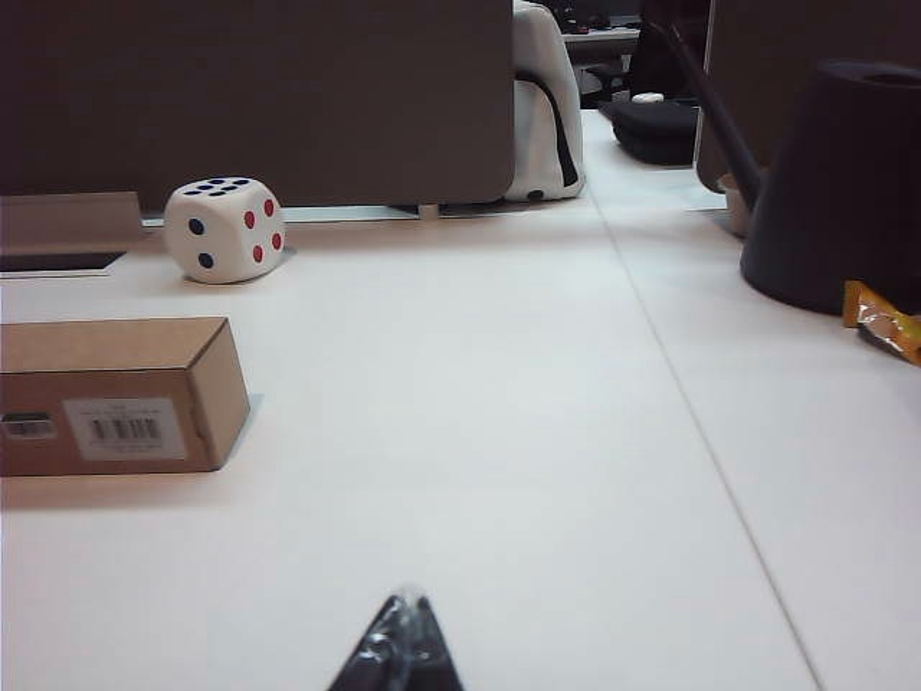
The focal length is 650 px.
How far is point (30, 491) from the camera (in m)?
0.364
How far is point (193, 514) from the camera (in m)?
0.342
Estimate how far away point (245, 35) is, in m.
0.677
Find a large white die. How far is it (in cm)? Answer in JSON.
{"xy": [222, 222], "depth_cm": 58.8}
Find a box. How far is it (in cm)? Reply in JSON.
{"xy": [141, 395], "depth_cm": 35.0}
